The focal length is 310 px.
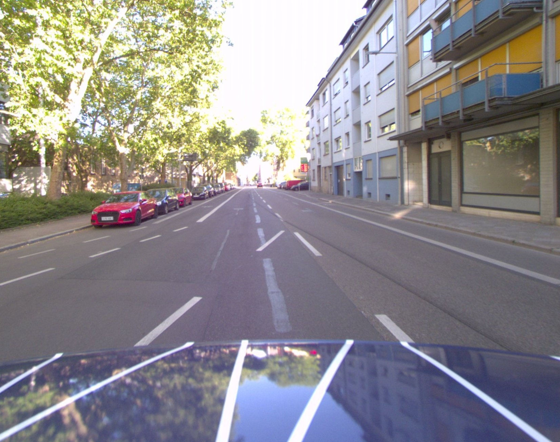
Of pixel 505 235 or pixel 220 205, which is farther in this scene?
pixel 220 205

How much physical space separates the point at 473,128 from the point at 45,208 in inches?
700

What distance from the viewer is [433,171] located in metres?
15.6

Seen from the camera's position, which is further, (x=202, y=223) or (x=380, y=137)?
(x=380, y=137)

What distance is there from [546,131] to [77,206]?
18.6 meters

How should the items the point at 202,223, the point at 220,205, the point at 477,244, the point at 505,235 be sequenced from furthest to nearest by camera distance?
the point at 220,205 → the point at 202,223 → the point at 505,235 → the point at 477,244

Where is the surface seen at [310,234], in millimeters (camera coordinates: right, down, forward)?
(882, 377, 10071)

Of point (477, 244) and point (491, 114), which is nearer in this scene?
point (477, 244)

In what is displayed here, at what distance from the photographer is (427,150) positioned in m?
15.7

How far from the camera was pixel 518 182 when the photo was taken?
45.6 feet

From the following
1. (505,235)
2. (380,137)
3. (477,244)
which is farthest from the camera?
(380,137)

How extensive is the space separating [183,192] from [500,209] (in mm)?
18100

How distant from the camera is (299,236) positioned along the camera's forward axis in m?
9.61

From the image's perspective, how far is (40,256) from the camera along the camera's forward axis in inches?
296

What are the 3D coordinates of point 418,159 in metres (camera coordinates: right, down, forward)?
(7.37, -3.42, 17.52)

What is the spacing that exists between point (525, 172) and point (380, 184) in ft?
27.4

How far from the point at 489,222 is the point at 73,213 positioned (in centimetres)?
1745

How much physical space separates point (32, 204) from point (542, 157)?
1876 centimetres

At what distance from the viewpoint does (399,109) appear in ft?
57.3

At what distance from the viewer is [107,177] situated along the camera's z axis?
4864 cm

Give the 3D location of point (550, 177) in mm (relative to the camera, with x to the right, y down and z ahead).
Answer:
(7687, -1342, 9786)

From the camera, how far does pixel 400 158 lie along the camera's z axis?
17.8 metres

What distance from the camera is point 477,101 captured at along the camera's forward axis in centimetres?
1019
